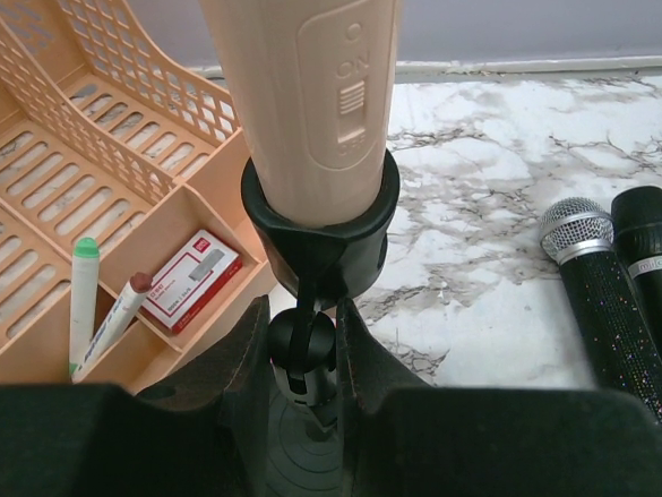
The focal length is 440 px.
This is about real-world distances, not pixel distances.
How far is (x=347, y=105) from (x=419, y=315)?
10.72 inches

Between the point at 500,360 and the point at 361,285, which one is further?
the point at 500,360

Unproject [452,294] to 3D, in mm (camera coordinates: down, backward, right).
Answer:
(36, -344, 94)

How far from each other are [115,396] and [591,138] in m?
0.477

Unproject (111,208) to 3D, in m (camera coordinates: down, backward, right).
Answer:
(-0.035, -0.388, -0.194)

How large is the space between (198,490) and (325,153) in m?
0.064

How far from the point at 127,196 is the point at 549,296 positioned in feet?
1.187

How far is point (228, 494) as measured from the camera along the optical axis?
0.256 feet

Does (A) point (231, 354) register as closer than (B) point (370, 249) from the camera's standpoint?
Yes

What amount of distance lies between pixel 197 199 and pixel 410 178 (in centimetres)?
19.4

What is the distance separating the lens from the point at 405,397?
0.125 ft

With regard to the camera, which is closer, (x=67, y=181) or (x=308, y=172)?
(x=308, y=172)

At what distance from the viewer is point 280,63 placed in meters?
0.072

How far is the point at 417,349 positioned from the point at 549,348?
0.096 metres

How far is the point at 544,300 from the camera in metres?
0.340

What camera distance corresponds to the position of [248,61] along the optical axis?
74mm

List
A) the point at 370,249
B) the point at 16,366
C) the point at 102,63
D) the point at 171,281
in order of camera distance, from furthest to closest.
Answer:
1. the point at 102,63
2. the point at 171,281
3. the point at 16,366
4. the point at 370,249

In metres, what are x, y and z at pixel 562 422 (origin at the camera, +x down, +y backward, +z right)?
(0.013, -0.033, 0.017)

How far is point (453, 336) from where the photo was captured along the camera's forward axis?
0.328m

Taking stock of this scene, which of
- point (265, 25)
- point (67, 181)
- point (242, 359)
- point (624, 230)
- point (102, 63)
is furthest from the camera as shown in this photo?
point (102, 63)

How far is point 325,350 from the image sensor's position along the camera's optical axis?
0.135 m

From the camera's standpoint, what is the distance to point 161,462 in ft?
0.172

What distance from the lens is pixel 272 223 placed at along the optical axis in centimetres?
11.1
